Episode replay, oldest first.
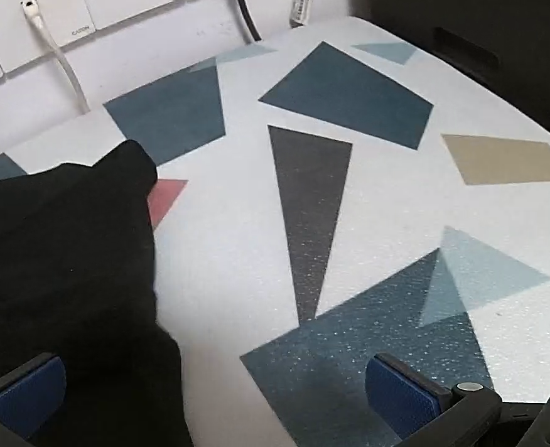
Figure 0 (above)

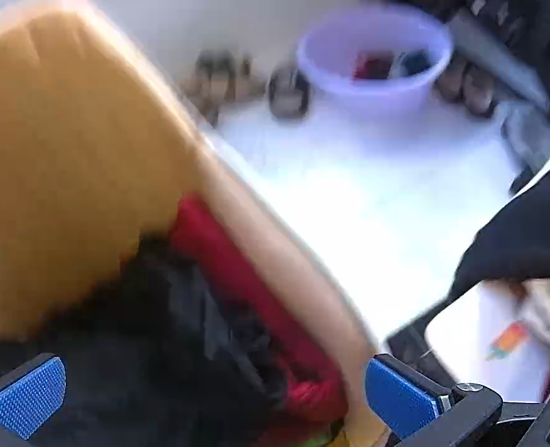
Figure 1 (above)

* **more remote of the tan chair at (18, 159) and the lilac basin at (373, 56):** lilac basin
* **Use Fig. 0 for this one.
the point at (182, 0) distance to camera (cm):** 37.9
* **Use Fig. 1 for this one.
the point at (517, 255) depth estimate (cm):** 43.7
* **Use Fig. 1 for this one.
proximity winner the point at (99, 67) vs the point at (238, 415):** point at (238, 415)
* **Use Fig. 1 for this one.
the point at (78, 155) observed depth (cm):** 49.8
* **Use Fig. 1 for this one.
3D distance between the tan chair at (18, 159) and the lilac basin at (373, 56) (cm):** 127.3
